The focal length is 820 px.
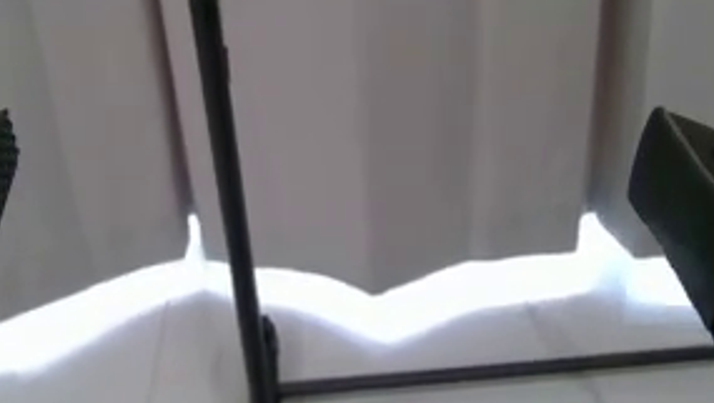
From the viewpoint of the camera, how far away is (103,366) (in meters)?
1.087

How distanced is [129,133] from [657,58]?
2.342 ft

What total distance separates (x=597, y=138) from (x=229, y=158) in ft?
2.095

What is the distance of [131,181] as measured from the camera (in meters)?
1.157

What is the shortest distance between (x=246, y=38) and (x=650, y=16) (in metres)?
0.512

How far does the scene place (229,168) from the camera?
0.734 meters

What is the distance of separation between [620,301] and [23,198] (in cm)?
84.4

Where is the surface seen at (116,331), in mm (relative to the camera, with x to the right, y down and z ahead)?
(-342, 185, 1139)

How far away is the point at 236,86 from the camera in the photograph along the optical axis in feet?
3.582

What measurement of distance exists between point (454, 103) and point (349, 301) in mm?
322

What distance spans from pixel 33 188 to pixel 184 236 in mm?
234

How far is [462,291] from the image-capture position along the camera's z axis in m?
1.216

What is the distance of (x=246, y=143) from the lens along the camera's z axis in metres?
1.134

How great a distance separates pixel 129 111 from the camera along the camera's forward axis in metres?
1.098

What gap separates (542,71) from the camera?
1101mm

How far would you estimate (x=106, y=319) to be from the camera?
115.9cm

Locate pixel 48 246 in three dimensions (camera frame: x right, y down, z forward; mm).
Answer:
(-449, 67, 1154)

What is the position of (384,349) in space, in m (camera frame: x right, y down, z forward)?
(0.034, 0.198, 1.123)
